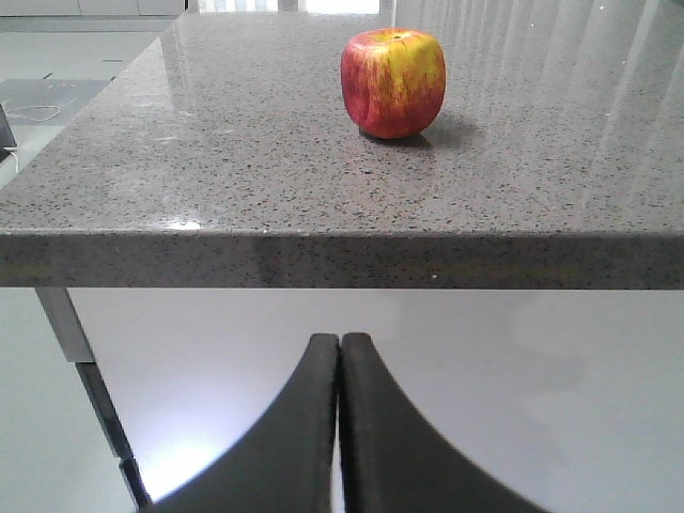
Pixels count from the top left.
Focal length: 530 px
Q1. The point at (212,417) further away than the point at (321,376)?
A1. Yes.

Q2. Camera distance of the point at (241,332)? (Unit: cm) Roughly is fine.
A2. 33

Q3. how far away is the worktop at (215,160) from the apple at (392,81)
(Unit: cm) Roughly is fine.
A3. 13

